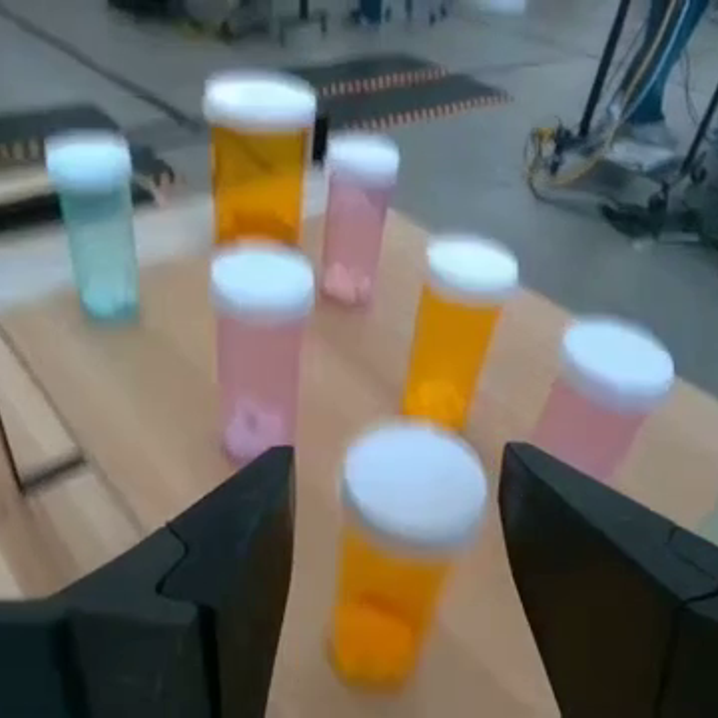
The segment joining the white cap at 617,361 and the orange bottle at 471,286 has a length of 4.5cm.
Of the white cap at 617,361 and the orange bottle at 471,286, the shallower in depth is the white cap.
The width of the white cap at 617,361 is 2.7cm.
